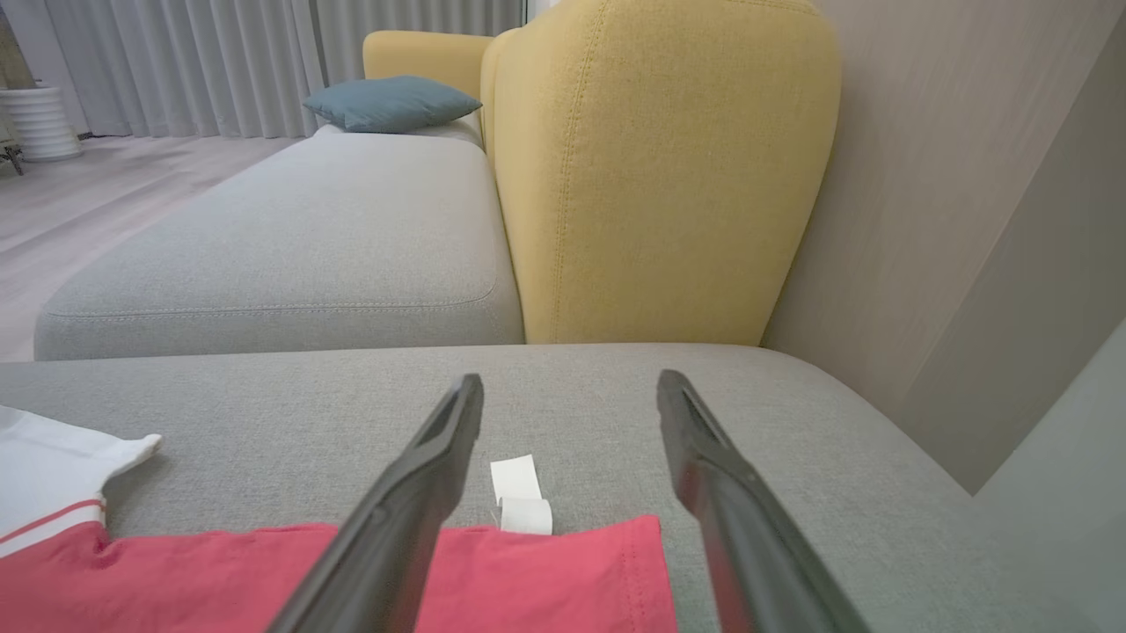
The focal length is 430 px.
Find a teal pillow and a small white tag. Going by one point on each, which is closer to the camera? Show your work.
Teal pillow: at (397, 104), depth ≈ 138.3 cm
Small white tag: at (525, 512), depth ≈ 22.1 cm
Comparison: 22.1 < 138.3
Closer: small white tag
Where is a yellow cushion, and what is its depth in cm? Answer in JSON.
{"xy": [662, 99], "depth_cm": 37.8}
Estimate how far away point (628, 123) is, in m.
0.39
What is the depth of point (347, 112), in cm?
133.4
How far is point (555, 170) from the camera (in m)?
0.42
